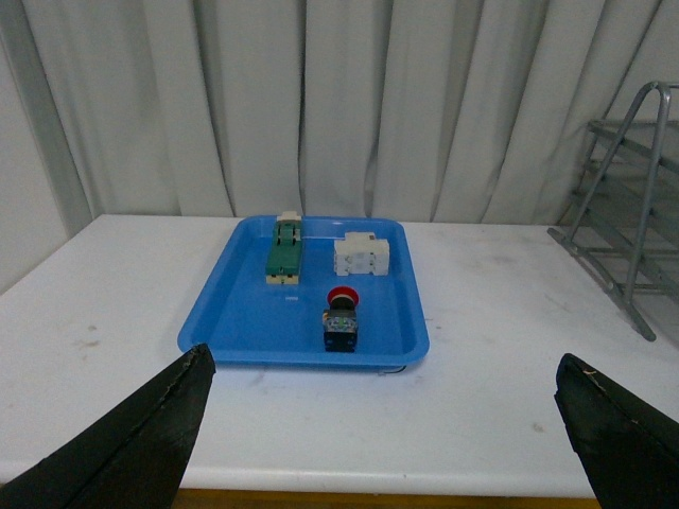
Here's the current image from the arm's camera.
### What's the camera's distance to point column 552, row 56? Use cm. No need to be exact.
Around 56 centimetres.

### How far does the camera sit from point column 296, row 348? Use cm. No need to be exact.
Close to 47 centimetres.

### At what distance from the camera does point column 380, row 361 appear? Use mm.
Somewhere near 413 millimetres.

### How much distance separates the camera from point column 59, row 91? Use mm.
Roughly 611 millimetres.

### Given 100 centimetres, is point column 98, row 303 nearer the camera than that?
yep

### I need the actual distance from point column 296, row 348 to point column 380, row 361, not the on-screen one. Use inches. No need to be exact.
It comes to 4 inches.

